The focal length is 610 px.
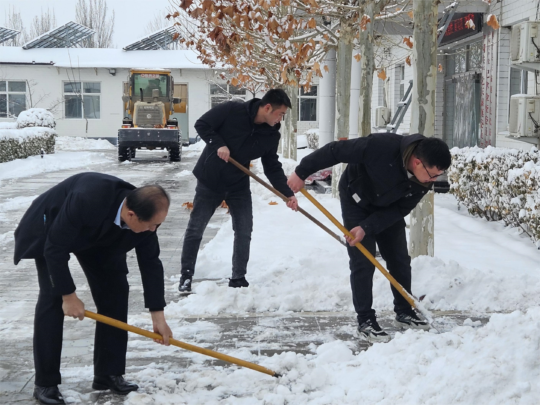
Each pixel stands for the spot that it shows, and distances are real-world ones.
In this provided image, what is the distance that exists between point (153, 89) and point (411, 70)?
10.6 meters

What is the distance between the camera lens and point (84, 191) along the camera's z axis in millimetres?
3057

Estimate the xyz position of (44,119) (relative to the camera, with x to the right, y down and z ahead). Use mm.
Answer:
(-9503, -3507, 25766)

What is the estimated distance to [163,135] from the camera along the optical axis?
21469 mm

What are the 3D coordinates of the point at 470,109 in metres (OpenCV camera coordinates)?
(4.70, -2.18, 14.28)

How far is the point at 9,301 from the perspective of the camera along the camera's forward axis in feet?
17.3

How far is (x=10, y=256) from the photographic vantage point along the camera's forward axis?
23.0ft

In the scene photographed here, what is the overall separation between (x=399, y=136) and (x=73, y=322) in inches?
110

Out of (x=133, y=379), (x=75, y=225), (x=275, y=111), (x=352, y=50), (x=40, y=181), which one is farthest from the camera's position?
(x=40, y=181)

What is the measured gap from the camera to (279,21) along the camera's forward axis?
26.8ft

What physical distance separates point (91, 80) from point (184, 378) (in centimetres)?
3204

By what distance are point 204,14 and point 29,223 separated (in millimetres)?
5118

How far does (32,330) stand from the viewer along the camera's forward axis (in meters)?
4.52

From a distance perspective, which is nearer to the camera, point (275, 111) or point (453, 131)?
point (275, 111)

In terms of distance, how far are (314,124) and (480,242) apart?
2737cm

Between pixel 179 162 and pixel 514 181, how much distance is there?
1633 centimetres

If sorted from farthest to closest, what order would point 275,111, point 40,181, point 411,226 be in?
point 40,181
point 411,226
point 275,111

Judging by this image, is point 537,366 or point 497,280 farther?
point 497,280

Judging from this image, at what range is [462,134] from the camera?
14.9 meters

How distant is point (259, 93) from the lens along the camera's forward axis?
34.8 meters

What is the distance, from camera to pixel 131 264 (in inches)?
263

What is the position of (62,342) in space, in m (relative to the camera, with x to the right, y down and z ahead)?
(-1.41, 0.96, 4.15)

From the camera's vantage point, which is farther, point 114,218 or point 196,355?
point 196,355
